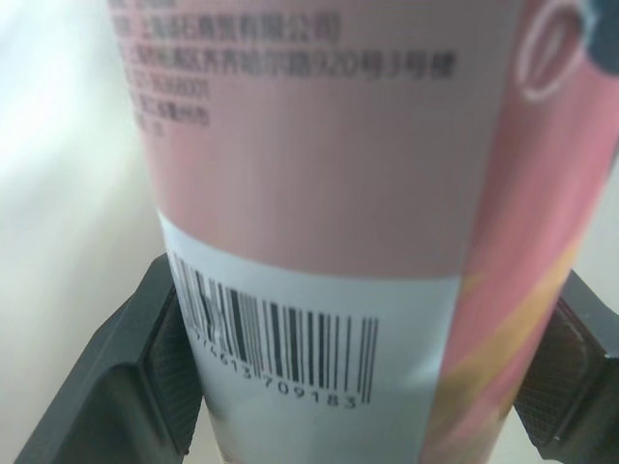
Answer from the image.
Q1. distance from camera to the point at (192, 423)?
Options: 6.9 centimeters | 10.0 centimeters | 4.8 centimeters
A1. 6.9 centimeters

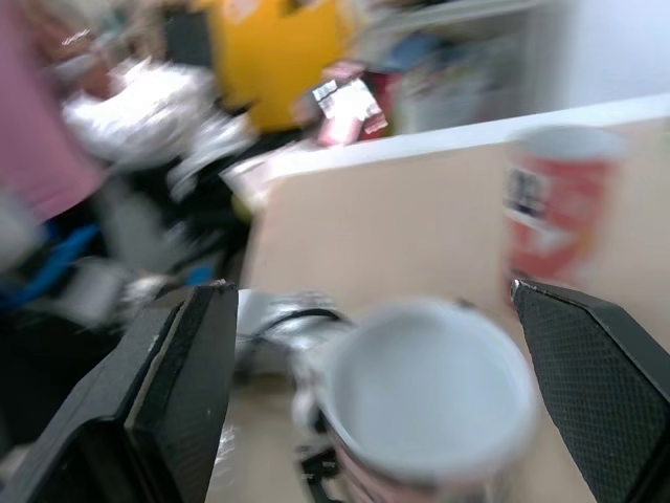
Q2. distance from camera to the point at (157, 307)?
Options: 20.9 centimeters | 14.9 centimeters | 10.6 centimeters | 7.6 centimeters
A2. 7.6 centimeters

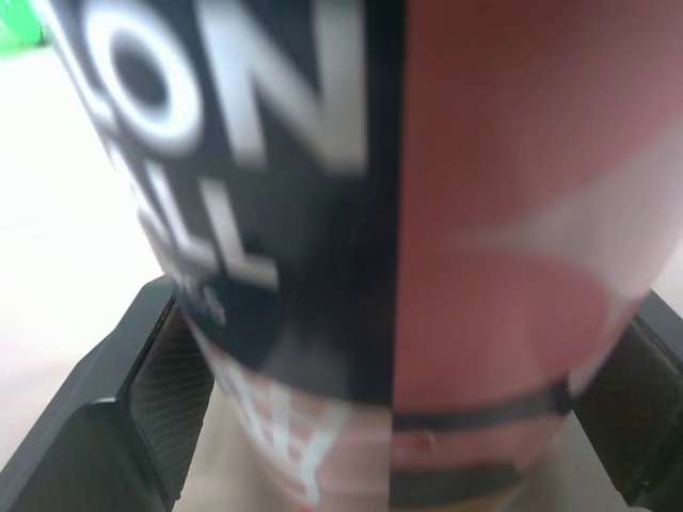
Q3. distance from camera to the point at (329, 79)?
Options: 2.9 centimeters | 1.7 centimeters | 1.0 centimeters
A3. 2.9 centimeters

